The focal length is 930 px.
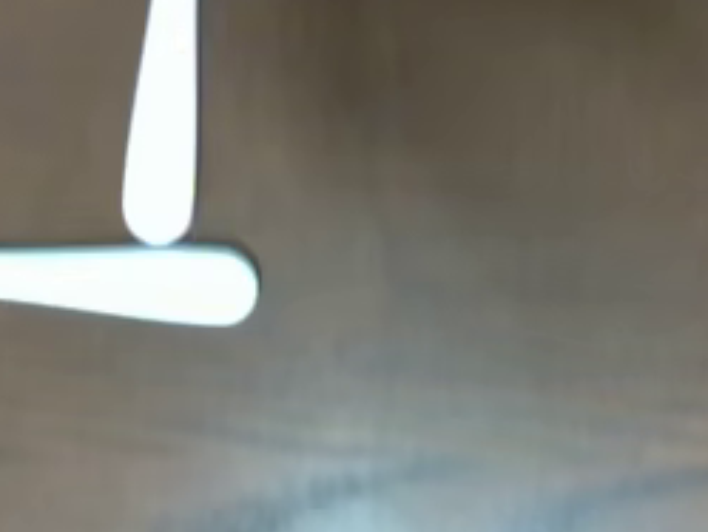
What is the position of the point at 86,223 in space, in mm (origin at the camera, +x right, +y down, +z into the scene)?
(-84, -13, 301)

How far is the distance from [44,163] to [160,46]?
5.2 centimetres

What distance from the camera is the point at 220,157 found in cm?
29.8

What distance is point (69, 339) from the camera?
0.303 m

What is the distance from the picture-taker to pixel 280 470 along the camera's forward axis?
0.297 m

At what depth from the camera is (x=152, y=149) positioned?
29.9cm

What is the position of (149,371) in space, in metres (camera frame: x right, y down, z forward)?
(-0.065, 0.034, 0.301)

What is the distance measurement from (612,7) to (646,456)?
0.468 feet

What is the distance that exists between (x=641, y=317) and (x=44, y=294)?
0.190 meters

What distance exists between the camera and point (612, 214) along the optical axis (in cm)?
28.7

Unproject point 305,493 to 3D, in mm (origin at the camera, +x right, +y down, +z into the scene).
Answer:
(-15, 73, 297)

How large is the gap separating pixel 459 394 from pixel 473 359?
0.039 ft

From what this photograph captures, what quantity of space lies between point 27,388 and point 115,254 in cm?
5.2

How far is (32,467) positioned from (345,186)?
0.136m

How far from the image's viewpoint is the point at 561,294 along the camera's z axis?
0.948 ft

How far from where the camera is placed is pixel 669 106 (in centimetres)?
28.6

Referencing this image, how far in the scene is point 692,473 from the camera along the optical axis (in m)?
0.286

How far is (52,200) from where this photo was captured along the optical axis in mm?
302
